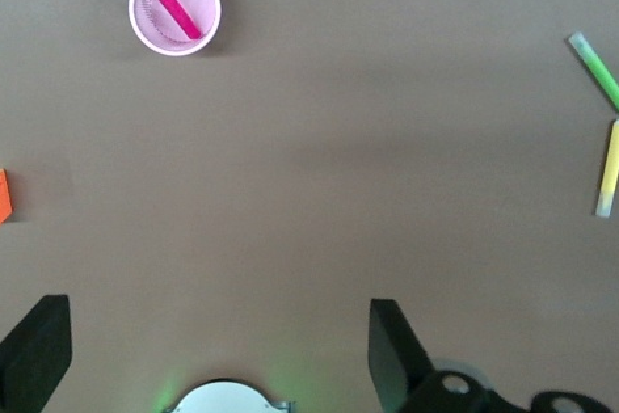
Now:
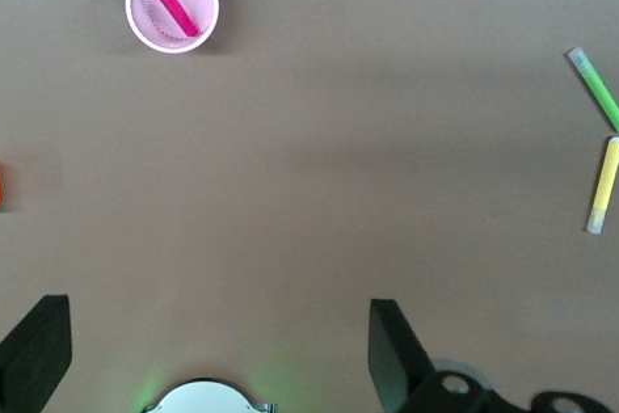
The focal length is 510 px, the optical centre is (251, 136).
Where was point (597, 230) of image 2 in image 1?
[606, 213]
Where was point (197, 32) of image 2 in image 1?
[200, 34]
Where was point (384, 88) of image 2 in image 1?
[388, 81]
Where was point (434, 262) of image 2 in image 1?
[445, 253]
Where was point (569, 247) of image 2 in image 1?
[579, 231]
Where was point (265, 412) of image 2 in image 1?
[284, 410]
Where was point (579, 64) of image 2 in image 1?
[579, 49]
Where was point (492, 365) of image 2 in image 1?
[508, 353]
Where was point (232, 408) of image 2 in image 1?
[251, 407]
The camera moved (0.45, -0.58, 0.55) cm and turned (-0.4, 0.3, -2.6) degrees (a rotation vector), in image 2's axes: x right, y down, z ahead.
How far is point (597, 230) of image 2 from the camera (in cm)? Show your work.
In image 1: (606, 213)
Lens distortion: small
Corrected for the turn = (606, 213) rotated by (0.4, -0.3, 2.6) degrees = (598, 225)
Parallax in y = 225 - 230 = -5 px, too small to triangulate
Estimated depth ~ 67.7 cm
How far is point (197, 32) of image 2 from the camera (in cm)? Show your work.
In image 1: (200, 34)
Lens distortion: small
Corrected for the turn = (200, 34) rotated by (0.4, -0.3, 2.6) degrees = (202, 28)
Parallax in x = 202 - 197 = 5 px, too small to triangulate
Estimated depth ~ 58.3 cm
